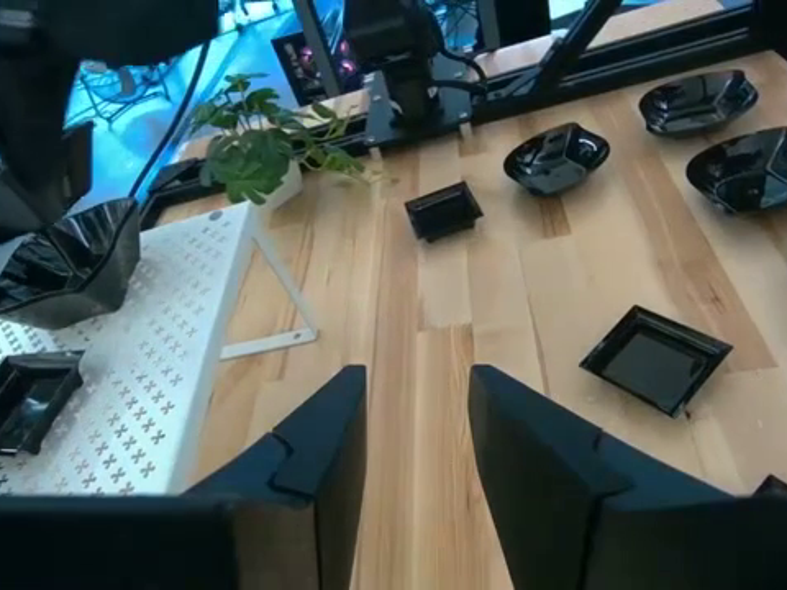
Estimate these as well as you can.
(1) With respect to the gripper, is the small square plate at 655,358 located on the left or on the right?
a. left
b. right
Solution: b
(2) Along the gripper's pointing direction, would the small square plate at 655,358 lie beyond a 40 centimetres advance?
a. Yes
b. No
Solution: b
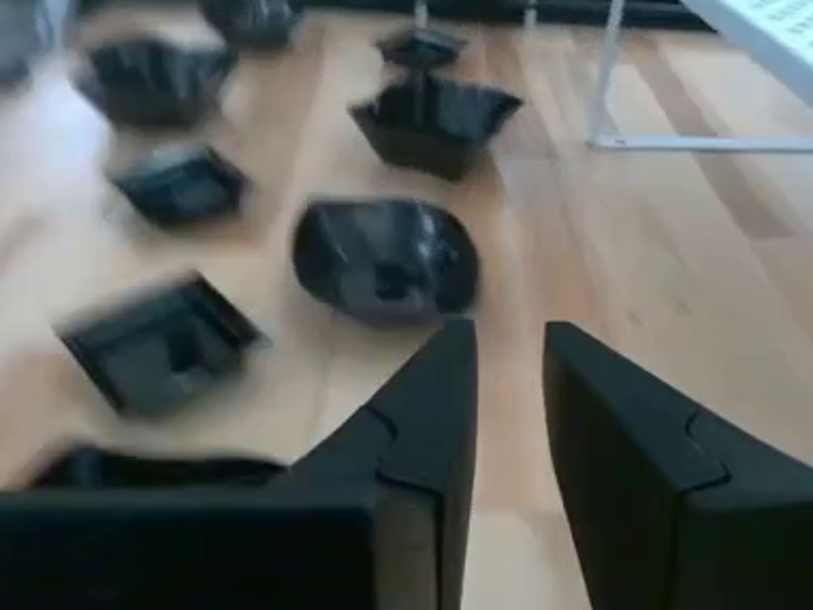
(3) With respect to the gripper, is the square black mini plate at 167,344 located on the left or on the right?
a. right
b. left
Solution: b
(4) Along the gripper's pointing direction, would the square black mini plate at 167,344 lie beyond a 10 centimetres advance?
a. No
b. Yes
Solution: b
